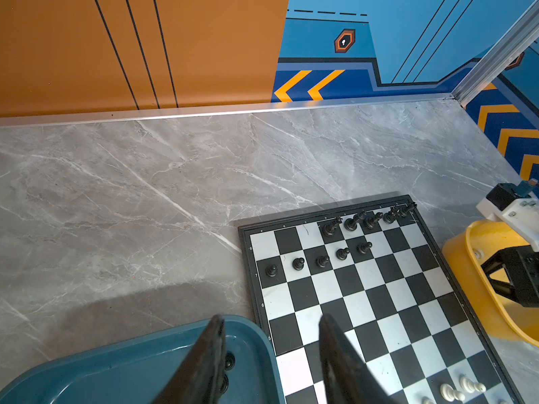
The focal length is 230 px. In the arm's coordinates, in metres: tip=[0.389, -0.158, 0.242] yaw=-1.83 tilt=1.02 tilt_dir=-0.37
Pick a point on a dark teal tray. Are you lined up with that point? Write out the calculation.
Dark teal tray: at (122, 372)
Going straight down, the gripper lands at: (239, 339)
Gap right in the picture ≈ -0.125 m
Gap up in the picture ≈ -0.029 m
Picture right, in the arm's axes = (cos(yaw), sin(yaw)) = (cos(-1.83), sin(-1.83)) = (-0.256, -0.967)
Picture up, in the arm's axes = (-sin(yaw), cos(yaw)) = (0.967, -0.256)
Move = gap right × picture right + gap up × picture up = -0.125 × (-0.256, -0.967) + (-0.029) × (0.967, -0.256) = (0.004, 0.128) m
Target = tip + move = (0.389, -0.158) + (0.004, 0.128) = (0.393, -0.030) m
Length of the move = √(0.004² + 0.128²) = 0.128 m
Lined up (within 0.02 m)? 0.128 ≥ 0.02, so no
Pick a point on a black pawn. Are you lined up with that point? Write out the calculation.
Black pawn: at (299, 261)
Going straight down, the gripper lands at: (239, 339)
Gap right in the picture ≈ 0.073 m
Gap up in the picture ≈ 0.084 m
Picture right, in the arm's axes = (cos(yaw), sin(yaw)) = (cos(-1.83), sin(-1.83)) = (-0.256, -0.967)
Picture up, in the arm's axes = (-sin(yaw), cos(yaw)) = (0.967, -0.256)
Move = gap right × picture right + gap up × picture up = 0.073 × (-0.256, -0.967) + 0.084 × (0.967, -0.256) = (0.063, -0.092) m
Target = tip + move = (0.389, -0.158) + (0.063, -0.092) = (0.452, -0.250) m
Length of the move = √(0.063² + (-0.092)²) = 0.112 m
Lined up (within 0.02 m)? 0.112 ≥ 0.02, so no
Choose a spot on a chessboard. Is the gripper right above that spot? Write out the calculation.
Chessboard: at (355, 265)
Going straight down, the gripper lands at: (239, 339)
Gap right in the picture ≈ 0.164 m
Gap up in the picture ≈ 0.087 m
Picture right, in the arm's axes = (cos(yaw), sin(yaw)) = (cos(-1.83), sin(-1.83)) = (-0.256, -0.967)
Picture up, in the arm's axes = (-sin(yaw), cos(yaw)) = (0.967, -0.256)
Move = gap right × picture right + gap up × picture up = 0.164 × (-0.256, -0.967) + 0.087 × (0.967, -0.256) = (0.042, -0.181) m
Target = tip + move = (0.389, -0.158) + (0.042, -0.181) = (0.431, -0.339) m
Length of the move = √(0.042² + (-0.181)²) = 0.186 m
Lined up (within 0.02 m)? 0.186 ≥ 0.02, so no
